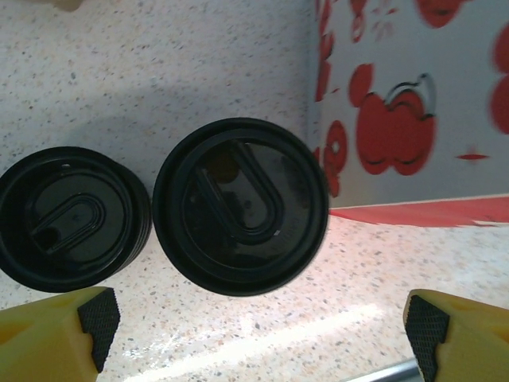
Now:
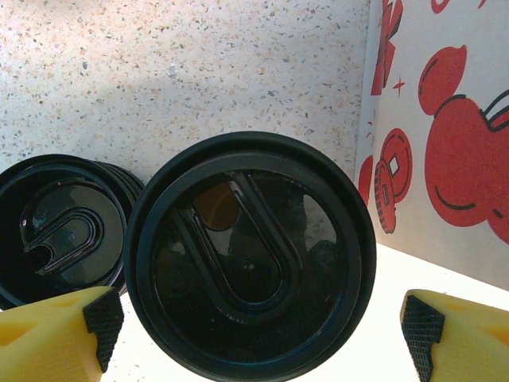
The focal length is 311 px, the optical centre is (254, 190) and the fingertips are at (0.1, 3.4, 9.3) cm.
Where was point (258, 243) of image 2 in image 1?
[253, 189]
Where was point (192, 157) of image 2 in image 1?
[202, 134]
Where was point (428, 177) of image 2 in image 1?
[358, 149]
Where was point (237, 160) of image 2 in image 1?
[237, 132]
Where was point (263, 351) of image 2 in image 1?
[260, 260]
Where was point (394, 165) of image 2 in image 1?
[335, 147]
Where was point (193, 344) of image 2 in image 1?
[211, 259]
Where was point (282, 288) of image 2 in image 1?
[271, 218]
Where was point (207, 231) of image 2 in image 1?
[217, 183]
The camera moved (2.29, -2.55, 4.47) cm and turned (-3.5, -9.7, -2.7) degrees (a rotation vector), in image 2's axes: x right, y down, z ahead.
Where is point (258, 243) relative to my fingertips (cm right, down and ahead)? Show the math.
In image 1: (253, 189)
Lens distortion: small
Corrected for the turn = (253, 189) rotated by (3.5, 9.7, 2.7) degrees = (307, 171)
Parallax in y = 171 − 243 = -72 px
Pixels from centre = 171 − 190 = -19 px
Depth = (focal length × move down − pixels from centre × move ahead) ÷ parallax = (311 × (-2.55) − (-19) × 4.47) ÷ (-72) = (-793.05 − (-84.93)) ÷ (-72) = -708.12 ÷ (-72) = 9.8 cm
Right of the camera = (x − centre x) × depth ÷ focal length = (258 − 254) × 9.8 ÷ 311 = 0.1 cm
Down from the camera = (y − centre y) × depth ÷ focal length = (243 − 190) × 9.8 ÷ 311 = 1.7 cm
From the fingertips = (right, down, depth) − fingertips = (0.1, 1.7, 9.8) − (0.1, 3.4, 9.3) = (0.0, -1.7, 0.5) cm
Between the fingers? maybe
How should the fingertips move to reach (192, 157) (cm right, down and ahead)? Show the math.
In image 1: (202, 134)
Lens distortion: small
Corrected for the turn = (202, 134) rotated by (3.5, 9.7, 2.7) degrees = (258, 114)
Parallax in x = 258 − 192 = 66 px
Pixels from centre = 258 − 254 = 4 px
Depth = (focal length × move right − pixels from centre × move ahead) ÷ parallax = (311 × 2.29 − 4 × 4.47) ÷ 66 = (712.19 − 17.88) ÷ 66 = 694.31 ÷ 66 = 10.5 cm
Right of the camera = (x − centre x) × depth ÷ focal length = (192 − 254) × 10.5 ÷ 311 = -2.1 cm
Down from the camera = (y − centre y) × depth ÷ focal length = (157 − 190) × 10.5 ÷ 311 = -1.1 cm
From the fingertips = (right, down, depth) − fingertips = (-2.1, -1.1, 10.5) − (0.1, 3.4, 9.3) = (-2.2, -4.5, 1.2) cm
Between the fingers? no
